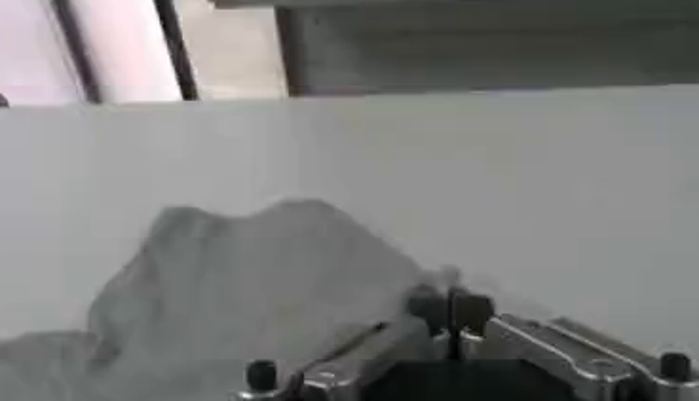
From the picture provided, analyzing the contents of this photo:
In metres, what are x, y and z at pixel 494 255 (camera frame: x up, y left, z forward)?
(-0.022, -0.059, 0.252)

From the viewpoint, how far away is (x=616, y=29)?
3.820 feet

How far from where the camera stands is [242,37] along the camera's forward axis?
50.25 inches

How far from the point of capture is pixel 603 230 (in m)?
0.255

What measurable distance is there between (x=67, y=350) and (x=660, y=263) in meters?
0.225

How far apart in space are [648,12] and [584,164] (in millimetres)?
1011

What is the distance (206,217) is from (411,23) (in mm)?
1026

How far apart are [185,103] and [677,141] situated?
11.79 inches

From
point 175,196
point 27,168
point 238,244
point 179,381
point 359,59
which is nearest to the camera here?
point 179,381

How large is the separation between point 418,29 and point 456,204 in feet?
3.385

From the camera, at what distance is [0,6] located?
1774 millimetres

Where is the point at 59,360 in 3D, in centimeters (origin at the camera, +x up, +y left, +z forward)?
(-5.7, 10.2, 24.2)

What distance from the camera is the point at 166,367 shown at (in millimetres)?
231

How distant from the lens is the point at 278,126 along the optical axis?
14.86 inches

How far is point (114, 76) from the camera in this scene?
70.91 inches

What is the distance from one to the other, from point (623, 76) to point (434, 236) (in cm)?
112.7

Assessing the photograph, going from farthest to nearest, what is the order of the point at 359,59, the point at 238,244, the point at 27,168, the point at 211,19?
the point at 359,59, the point at 211,19, the point at 27,168, the point at 238,244

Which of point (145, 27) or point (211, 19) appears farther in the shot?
point (145, 27)

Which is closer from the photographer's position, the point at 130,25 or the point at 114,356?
the point at 114,356

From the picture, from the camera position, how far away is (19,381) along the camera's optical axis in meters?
0.236

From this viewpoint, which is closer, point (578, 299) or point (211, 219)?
point (578, 299)

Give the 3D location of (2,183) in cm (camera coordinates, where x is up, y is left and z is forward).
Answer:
(1.0, 18.5, 36.3)

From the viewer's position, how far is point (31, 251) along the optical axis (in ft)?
0.997
